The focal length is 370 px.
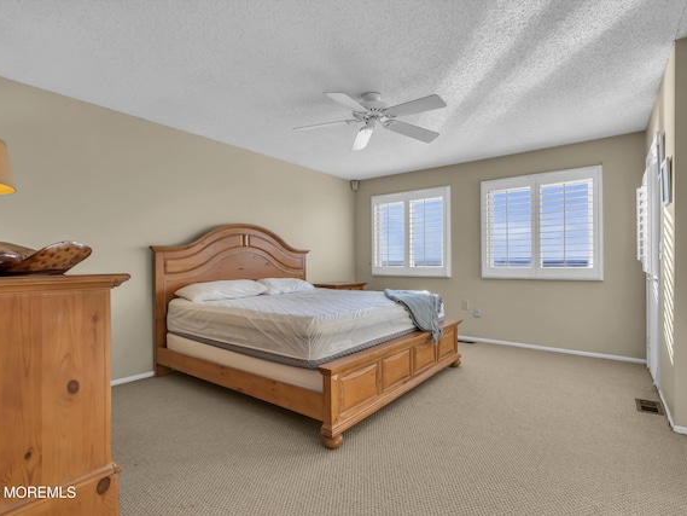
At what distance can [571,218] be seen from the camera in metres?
4.27

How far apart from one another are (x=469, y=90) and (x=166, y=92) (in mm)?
2405

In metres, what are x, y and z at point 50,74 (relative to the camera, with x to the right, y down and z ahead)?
(-2.13, -1.33, 2.68)

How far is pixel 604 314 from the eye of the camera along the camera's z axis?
4.12 metres

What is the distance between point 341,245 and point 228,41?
155 inches

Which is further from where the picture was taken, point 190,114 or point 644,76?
point 190,114

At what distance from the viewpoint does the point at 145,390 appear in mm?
3181

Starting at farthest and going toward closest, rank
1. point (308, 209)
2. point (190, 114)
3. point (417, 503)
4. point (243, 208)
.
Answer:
point (308, 209), point (243, 208), point (190, 114), point (417, 503)

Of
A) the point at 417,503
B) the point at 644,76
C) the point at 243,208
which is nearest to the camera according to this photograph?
the point at 417,503

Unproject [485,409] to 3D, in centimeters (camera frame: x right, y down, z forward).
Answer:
(106, 112, 276)

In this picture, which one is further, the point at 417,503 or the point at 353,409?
the point at 353,409

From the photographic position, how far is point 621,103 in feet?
10.5

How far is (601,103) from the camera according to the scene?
3193mm

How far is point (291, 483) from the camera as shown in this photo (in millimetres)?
1859

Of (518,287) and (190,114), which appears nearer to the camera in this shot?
(190,114)

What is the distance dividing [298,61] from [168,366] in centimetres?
290

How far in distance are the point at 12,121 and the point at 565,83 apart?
419 centimetres

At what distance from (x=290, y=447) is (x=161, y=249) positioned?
7.63 feet

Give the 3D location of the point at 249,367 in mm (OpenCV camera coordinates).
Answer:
(-701, 817, 2754)

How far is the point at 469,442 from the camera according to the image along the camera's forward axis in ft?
7.41

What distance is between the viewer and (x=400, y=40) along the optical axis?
227 cm

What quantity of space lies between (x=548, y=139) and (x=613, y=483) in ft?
11.4

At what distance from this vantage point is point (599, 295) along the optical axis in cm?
415
